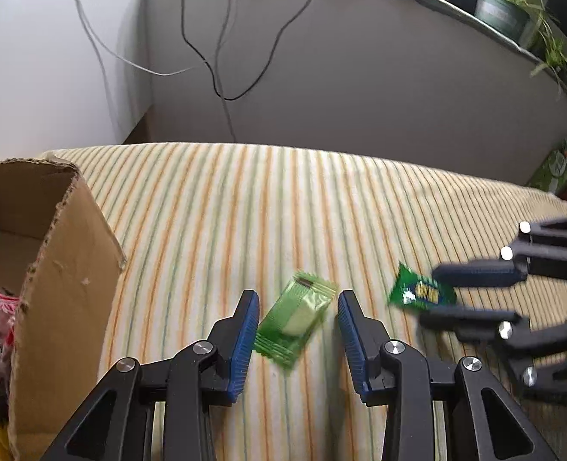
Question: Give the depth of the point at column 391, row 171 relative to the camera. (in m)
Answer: Close to 0.194 m.

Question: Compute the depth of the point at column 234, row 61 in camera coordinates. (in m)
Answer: It's roughly 0.410 m from the lens.

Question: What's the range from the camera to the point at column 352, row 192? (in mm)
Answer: That's 175 mm.

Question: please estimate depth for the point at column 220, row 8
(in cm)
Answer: Approximately 32.3 cm.

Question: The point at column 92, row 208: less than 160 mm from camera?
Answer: Yes

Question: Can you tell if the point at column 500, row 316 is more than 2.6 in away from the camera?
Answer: Yes

